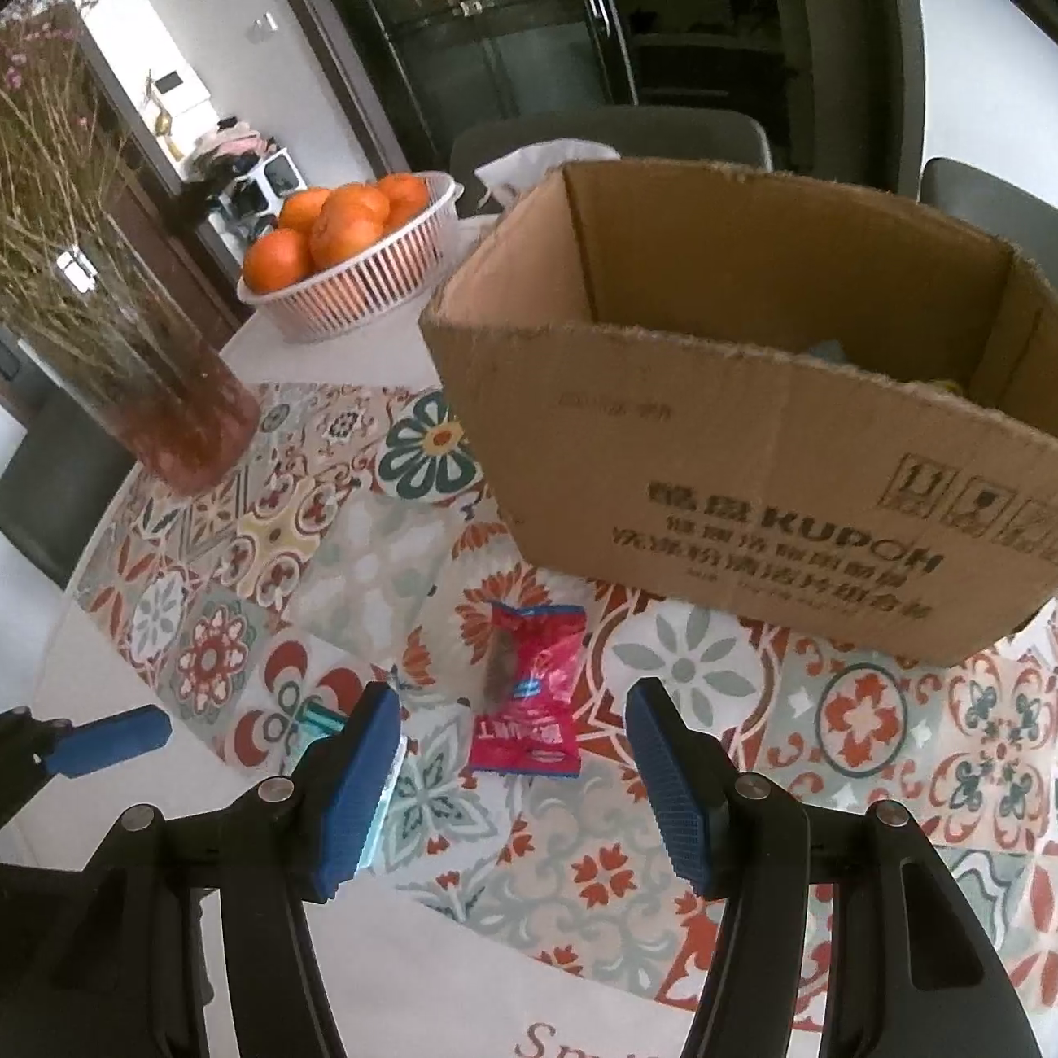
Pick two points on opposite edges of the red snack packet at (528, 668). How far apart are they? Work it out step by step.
Real span ≈ 7.7 cm
Endpoints: (523, 775), (531, 605)
Span in the image = sqrt((531 - 523)^2 + (775 - 605)^2) = 170 px
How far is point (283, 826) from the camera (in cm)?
6.9
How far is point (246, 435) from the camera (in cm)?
39.3
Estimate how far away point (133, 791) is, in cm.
26.5
